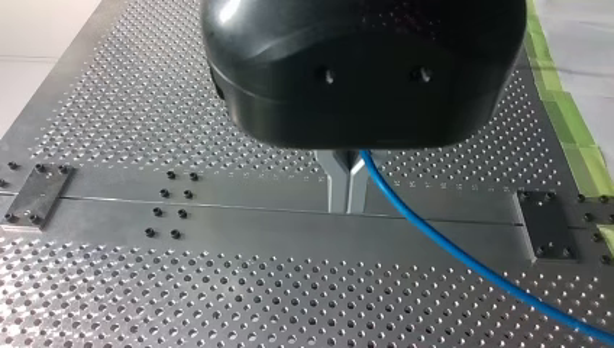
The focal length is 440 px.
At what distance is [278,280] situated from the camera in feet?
1.59

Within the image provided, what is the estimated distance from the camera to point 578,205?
556 mm

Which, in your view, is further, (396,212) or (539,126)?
(539,126)

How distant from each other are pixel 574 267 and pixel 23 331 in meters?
0.59

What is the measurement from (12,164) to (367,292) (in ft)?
1.61

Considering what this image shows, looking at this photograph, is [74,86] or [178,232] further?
[74,86]

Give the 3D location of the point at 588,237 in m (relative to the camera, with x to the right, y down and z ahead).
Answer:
(0.329, 0.059, 0.525)

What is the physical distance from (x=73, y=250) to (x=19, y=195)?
0.12 meters

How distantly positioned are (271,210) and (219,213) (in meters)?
0.06

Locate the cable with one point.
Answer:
(440,241)

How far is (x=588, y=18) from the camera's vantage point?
2.835ft

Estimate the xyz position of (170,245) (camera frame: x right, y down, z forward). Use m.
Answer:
(-0.164, 0.067, 0.511)

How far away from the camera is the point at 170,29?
0.80 meters

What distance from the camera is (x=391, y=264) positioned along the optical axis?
0.50 meters

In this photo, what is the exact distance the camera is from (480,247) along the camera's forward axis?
1.689 ft

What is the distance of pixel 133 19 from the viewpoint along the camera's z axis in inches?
32.25

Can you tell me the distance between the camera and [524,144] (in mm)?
623

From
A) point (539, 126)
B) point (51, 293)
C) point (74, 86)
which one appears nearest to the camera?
point (51, 293)
